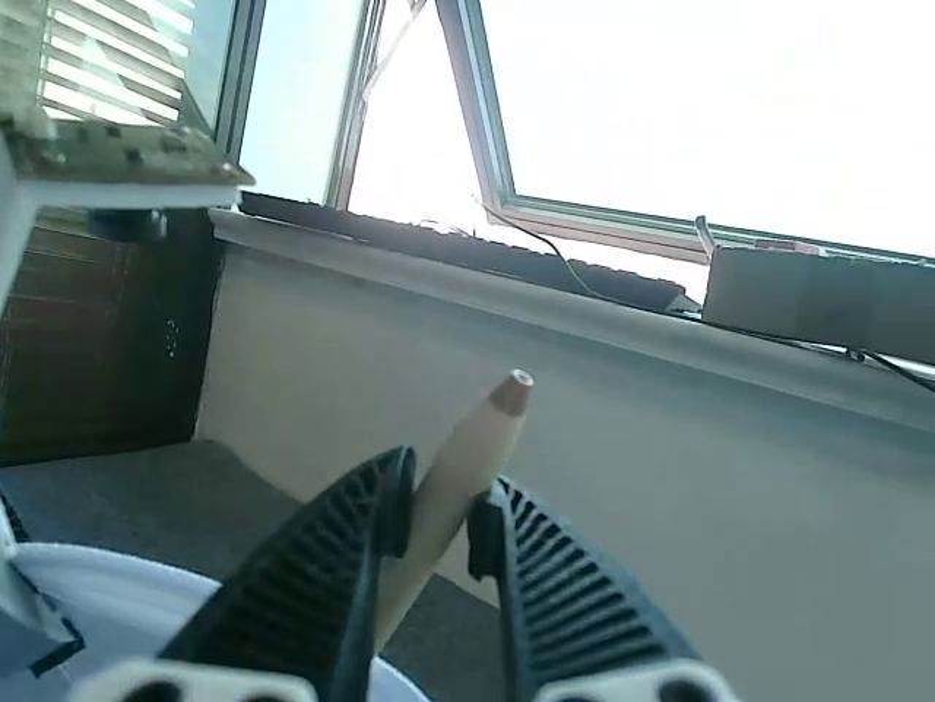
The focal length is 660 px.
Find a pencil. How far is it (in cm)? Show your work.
Position in the image: (468, 445)
Endpoints: (417, 488), (465, 521)
Size in the image = √((465 − 417)² + (521 − 488)²) = 58 px
Real size ≈ 1.1 cm
Depth = focal length × real size ÷ size in the image = 660 × 1.1 ÷ 58 = 12.5 cm
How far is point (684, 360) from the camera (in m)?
0.454
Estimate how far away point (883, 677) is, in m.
0.408
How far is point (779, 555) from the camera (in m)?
0.437
